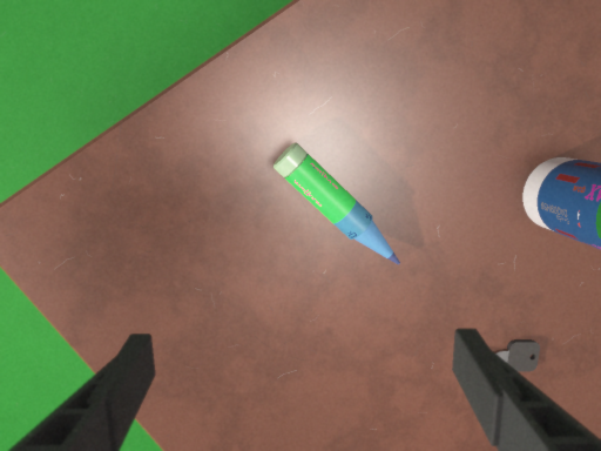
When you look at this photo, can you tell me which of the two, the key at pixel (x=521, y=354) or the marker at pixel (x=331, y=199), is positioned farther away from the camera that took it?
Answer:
The key
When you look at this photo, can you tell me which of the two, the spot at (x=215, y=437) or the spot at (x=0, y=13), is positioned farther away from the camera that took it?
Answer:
The spot at (x=0, y=13)
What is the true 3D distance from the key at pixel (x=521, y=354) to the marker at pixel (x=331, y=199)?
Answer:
160 mm
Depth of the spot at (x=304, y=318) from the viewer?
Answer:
308 mm
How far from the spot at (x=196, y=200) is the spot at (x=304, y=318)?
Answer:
93 mm
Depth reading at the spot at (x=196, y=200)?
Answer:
285 mm
